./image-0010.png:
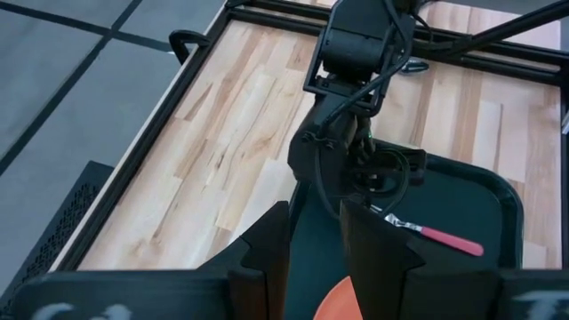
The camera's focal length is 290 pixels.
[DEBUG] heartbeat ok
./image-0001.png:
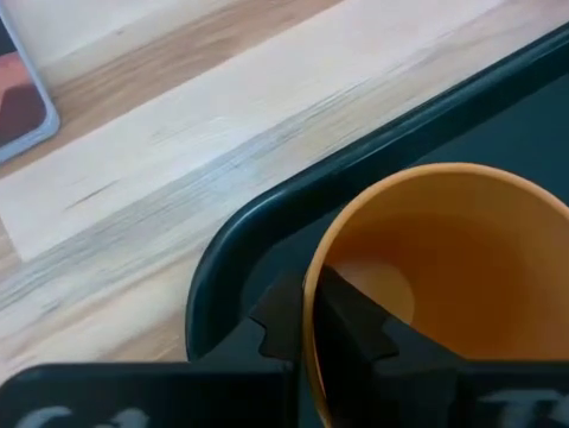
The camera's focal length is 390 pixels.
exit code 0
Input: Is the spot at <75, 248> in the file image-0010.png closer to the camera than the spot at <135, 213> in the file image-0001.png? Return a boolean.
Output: False
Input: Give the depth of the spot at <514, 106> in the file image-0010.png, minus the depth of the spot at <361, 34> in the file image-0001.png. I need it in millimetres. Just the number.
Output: 336
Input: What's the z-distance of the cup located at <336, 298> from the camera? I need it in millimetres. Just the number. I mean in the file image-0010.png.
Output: 407
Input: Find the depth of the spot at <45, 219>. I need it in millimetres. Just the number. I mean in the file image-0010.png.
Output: 1389
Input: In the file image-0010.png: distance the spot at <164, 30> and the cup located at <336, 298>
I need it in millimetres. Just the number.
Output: 2123
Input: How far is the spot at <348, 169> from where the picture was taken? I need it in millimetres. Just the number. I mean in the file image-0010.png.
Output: 337
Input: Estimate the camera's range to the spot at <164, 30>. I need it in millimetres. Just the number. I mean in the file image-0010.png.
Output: 1969
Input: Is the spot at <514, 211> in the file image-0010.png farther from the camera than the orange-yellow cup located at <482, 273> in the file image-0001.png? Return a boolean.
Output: True
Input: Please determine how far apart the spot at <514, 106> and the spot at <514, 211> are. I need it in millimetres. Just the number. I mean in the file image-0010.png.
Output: 230
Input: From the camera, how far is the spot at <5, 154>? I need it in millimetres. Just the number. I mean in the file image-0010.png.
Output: 1555
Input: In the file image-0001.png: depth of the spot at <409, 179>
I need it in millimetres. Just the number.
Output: 103
